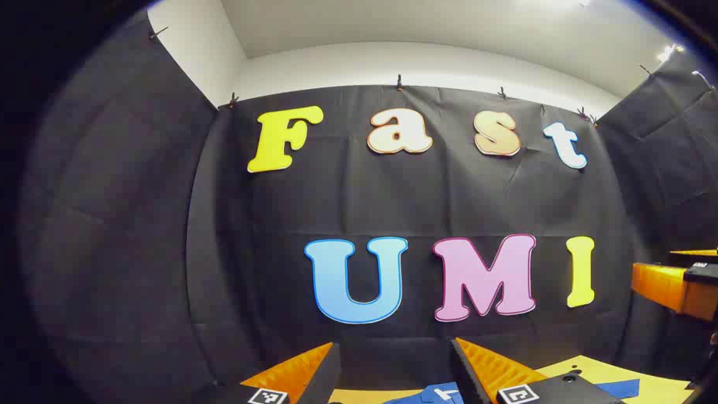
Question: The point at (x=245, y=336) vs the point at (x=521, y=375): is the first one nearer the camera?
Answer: no

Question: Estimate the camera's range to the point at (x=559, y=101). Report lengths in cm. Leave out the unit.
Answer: 102.1

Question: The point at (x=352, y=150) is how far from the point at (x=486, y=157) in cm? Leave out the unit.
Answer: 48.1

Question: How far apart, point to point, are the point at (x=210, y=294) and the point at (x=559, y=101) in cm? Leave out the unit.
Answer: 206.0

